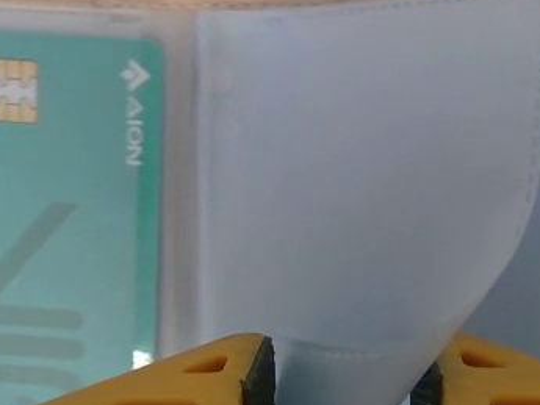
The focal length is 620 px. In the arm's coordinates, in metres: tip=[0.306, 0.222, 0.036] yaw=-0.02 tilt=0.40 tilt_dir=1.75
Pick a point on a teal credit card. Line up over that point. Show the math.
Teal credit card: at (13, 139)
Spot straight below the gripper: (343, 362)
Gap right in the image ≈ -0.062 m
Gap up in the image ≈ 0.034 m
Image right, in the arm's axes = (cos(yaw), sin(yaw)) = (cos(-0.02), sin(-0.02)) = (1.000, -0.020)
Image up, in the arm's axes = (-sin(yaw), cos(yaw)) = (0.020, 1.000)
Move = gap right * image right + gap up * image up = -0.062 * (1.000, -0.020) + 0.034 * (0.020, 1.000) = (-0.061, 0.035) m
New position = tip + move = (0.306, 0.222) + (-0.061, 0.035) = (0.245, 0.257) m
Length of the move = sqrt((-0.061)^2 + 0.035^2) = 0.070 m
Lined up to begin with (within 0.02 m)? 0.070 >= 0.02, so no
